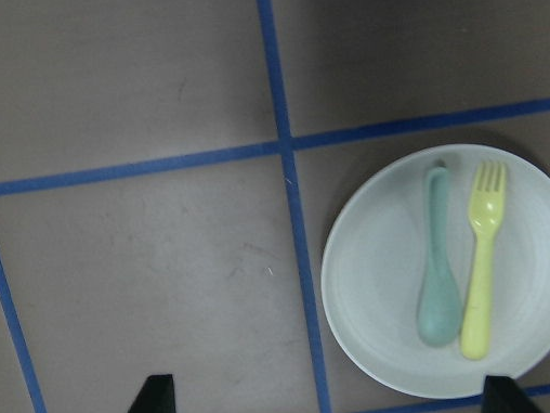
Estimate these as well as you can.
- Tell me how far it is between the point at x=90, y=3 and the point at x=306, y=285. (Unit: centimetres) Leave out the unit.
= 27.7
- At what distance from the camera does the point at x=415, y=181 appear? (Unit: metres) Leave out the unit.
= 0.406
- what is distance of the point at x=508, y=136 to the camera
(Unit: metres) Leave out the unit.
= 0.404
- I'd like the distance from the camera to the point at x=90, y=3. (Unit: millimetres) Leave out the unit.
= 379
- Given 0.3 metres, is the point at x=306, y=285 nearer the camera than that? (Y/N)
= N
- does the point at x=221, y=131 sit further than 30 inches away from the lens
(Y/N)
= N
